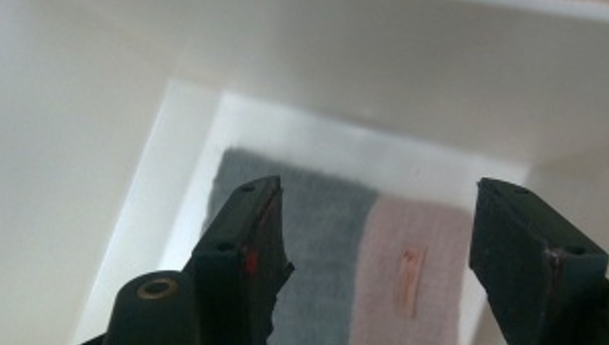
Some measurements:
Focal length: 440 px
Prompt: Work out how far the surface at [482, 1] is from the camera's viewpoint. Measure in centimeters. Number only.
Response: 10.8

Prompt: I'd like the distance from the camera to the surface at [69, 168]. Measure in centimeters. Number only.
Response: 27.1

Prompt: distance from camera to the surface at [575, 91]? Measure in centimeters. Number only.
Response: 13.2

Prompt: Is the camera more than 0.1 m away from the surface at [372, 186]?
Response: Yes

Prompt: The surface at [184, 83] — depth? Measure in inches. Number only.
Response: 12.5

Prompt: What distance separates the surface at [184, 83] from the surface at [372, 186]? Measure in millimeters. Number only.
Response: 157

